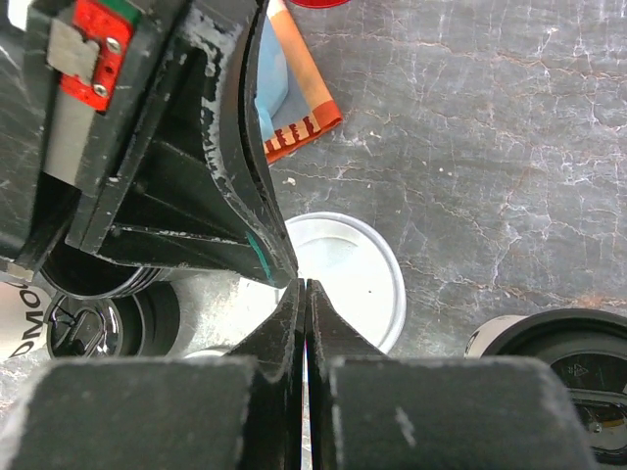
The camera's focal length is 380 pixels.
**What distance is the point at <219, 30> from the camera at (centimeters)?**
6.9cm.

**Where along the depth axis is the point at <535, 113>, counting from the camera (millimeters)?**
281mm.

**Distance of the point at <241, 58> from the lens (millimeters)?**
89mm.

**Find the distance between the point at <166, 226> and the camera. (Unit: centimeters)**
12.9cm.

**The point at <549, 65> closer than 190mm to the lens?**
No.

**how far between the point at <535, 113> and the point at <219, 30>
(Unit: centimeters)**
28.4cm.

